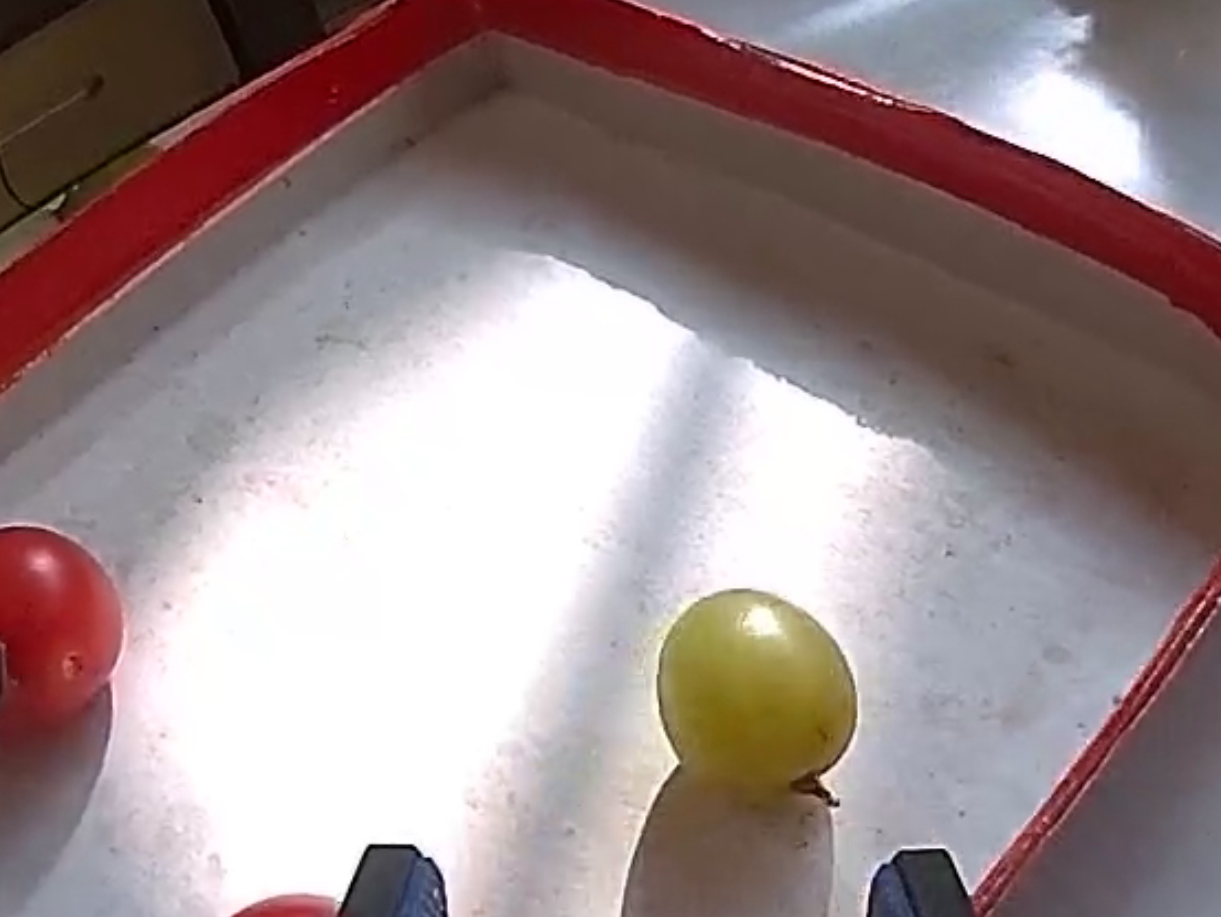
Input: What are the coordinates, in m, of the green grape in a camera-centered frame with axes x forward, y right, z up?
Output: (0.167, 0.013, -0.017)
